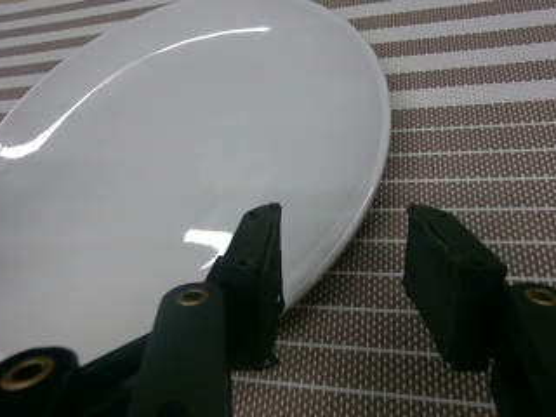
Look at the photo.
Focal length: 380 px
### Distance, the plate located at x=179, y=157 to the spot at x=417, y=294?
~130 mm

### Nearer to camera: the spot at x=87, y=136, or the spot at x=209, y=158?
the spot at x=209, y=158

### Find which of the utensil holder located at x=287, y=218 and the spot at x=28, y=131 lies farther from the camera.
not visible

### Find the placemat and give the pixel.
x=534, y=131

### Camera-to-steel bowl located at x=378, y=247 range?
steel bowl not found

